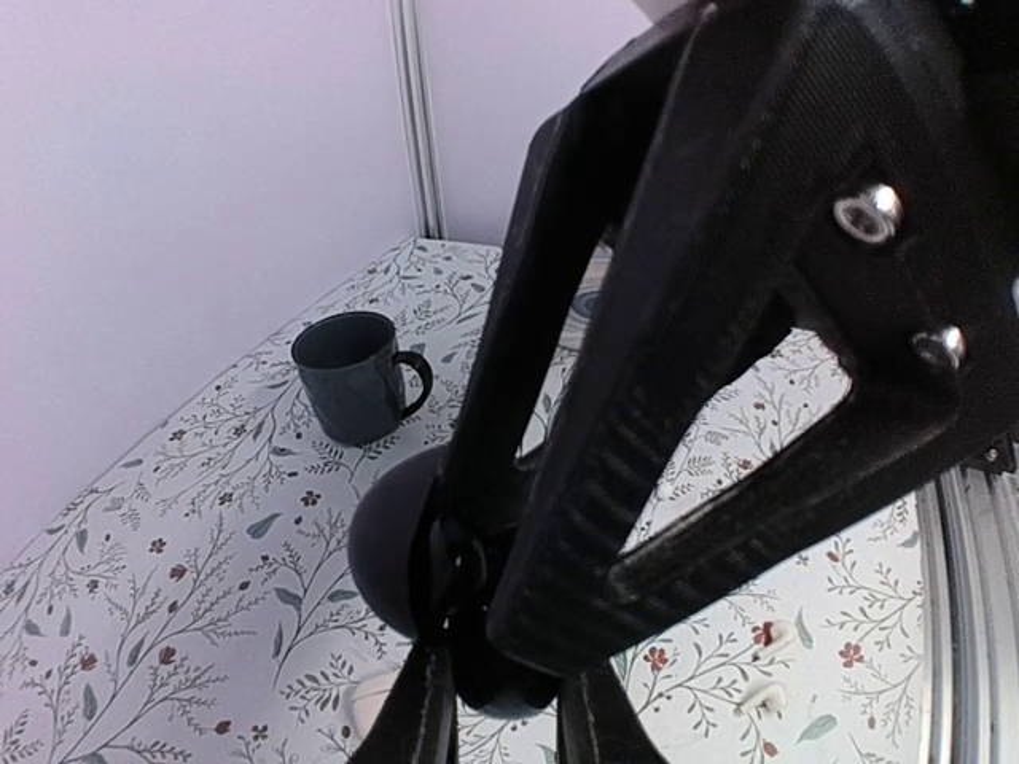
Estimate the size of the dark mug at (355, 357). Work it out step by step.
Real size ≈ 11.5 cm
Edge pixels: (335, 316), (392, 431)
Size in the image = √((392 − 335)² + (431 − 316)²) = 128 px
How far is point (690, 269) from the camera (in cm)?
4.5
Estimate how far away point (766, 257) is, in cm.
4.3
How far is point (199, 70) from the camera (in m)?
0.435
